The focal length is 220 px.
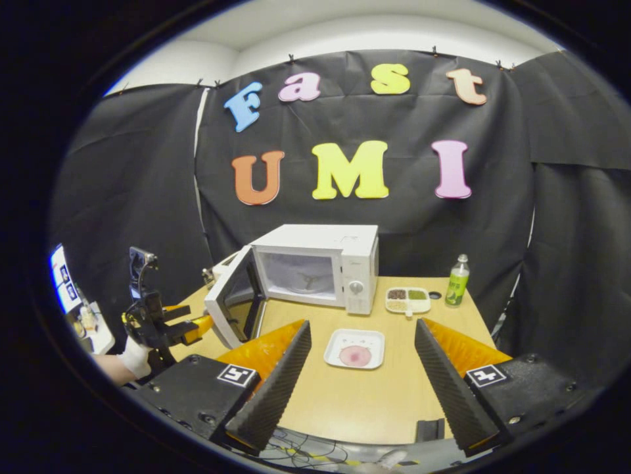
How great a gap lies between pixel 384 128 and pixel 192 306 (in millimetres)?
1215

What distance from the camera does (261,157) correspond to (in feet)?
3.259

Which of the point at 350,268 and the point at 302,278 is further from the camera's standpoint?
the point at 302,278

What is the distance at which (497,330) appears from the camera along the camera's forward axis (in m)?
0.824

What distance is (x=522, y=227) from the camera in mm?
624

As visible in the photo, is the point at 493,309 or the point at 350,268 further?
the point at 493,309

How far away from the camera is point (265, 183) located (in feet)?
3.369

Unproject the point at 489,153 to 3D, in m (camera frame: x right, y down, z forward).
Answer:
(0.734, -0.441, 0.613)

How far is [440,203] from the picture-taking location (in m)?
0.774

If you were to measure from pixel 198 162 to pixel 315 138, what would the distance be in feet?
2.119

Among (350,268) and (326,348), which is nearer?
(326,348)

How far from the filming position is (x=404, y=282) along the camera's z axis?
0.805 meters

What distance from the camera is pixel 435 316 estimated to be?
551 millimetres

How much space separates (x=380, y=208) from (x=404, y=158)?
0.282m

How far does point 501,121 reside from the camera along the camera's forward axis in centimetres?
52.2

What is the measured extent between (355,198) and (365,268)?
48.2cm

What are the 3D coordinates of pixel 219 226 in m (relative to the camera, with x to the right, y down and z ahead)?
(-0.596, -0.076, 1.190)

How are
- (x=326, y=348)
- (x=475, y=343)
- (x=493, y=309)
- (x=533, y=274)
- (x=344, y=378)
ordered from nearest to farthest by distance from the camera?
(x=475, y=343), (x=344, y=378), (x=326, y=348), (x=533, y=274), (x=493, y=309)

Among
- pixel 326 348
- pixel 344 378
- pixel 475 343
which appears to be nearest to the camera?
pixel 475 343

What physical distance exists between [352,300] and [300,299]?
0.699 ft

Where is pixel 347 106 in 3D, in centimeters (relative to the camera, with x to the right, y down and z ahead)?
(11.1, -69.4, 80.3)

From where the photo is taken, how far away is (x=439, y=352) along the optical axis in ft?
0.267

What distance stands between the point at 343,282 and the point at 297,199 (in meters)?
0.586
